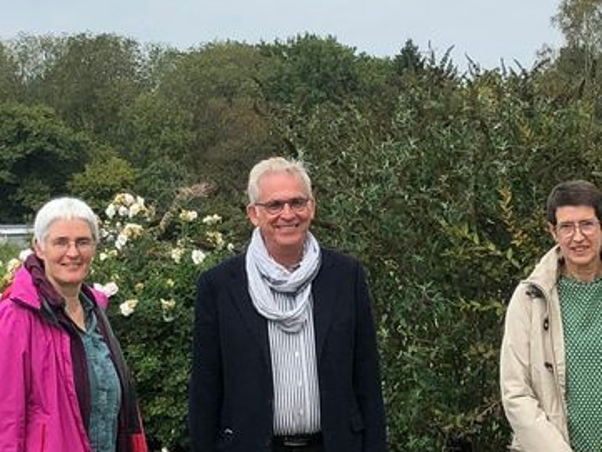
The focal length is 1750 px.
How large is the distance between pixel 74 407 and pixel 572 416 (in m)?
1.58

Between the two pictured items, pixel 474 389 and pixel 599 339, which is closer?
pixel 599 339

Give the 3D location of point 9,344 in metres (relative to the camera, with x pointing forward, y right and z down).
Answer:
(5.18, -0.87, 0.35)

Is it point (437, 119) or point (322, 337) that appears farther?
point (437, 119)

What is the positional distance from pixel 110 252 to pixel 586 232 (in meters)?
6.83

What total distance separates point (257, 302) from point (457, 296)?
4.71 m

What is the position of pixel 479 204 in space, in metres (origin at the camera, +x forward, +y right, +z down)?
(9.80, 0.99, -0.12)

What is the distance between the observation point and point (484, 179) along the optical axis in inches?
387

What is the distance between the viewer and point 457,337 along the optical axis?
392 inches

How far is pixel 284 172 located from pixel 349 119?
17.8 feet

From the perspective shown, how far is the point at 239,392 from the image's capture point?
542 cm

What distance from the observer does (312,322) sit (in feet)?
17.9

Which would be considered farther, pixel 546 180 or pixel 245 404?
pixel 546 180

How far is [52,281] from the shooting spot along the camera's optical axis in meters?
5.36

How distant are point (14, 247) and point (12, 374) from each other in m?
30.7

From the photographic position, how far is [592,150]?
9.71 m

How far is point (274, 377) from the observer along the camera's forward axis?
5415 mm

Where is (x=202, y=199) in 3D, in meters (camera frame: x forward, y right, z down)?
(12.31, -0.69, -0.19)

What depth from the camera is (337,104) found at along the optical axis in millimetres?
11226

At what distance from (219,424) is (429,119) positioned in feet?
16.3

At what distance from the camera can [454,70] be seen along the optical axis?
10.4 metres
